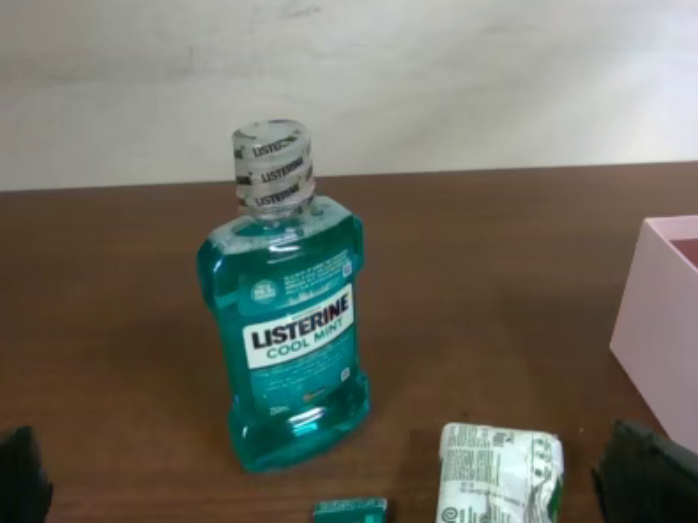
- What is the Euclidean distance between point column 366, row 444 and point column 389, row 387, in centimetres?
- Approximately 4.5 centimetres.
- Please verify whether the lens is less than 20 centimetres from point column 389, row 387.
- No.
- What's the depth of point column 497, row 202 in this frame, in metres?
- Approximately 0.556 metres.
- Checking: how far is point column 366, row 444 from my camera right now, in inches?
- Approximately 12.3 inches.
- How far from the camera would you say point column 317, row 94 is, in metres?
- Approximately 0.576 metres.
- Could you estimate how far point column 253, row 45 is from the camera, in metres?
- Approximately 0.549 metres.
